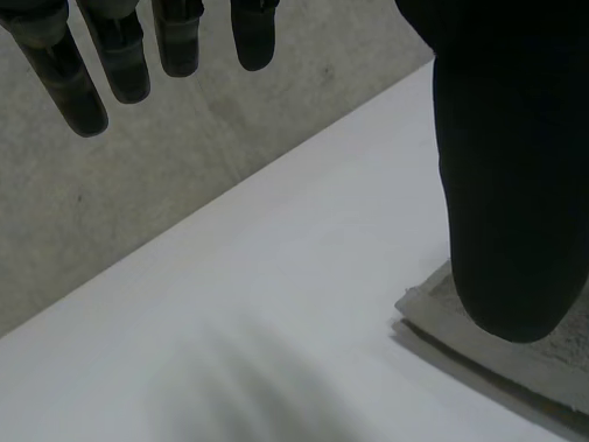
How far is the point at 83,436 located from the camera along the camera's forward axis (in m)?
0.325

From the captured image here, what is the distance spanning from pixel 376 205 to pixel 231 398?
0.752 ft

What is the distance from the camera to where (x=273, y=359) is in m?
0.314

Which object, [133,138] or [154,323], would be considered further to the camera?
[133,138]

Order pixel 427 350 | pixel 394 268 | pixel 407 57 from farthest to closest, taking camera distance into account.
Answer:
pixel 407 57 > pixel 394 268 > pixel 427 350

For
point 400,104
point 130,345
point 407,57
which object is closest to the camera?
point 130,345

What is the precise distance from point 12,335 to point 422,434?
548 millimetres

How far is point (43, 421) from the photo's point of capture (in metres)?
0.364

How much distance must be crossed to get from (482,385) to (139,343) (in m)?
0.299

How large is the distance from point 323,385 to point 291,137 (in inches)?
20.37

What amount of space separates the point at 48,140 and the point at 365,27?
0.517 metres

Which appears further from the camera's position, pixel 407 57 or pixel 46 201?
pixel 407 57

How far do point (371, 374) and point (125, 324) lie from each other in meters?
0.286

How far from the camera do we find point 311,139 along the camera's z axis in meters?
0.735

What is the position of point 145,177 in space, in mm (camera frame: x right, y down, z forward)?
(-209, -60, 632)

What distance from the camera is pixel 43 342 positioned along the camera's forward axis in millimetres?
501

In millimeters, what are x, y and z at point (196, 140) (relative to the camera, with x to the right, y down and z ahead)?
(-142, -116, 660)

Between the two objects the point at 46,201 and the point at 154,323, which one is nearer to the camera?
the point at 154,323

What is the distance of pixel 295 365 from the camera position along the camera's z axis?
299 mm

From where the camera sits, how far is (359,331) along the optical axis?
30.1 centimetres

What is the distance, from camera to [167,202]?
654 mm

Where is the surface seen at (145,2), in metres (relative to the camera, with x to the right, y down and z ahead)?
(-0.193, -0.281, 0.592)

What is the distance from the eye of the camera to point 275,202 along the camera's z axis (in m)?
0.564
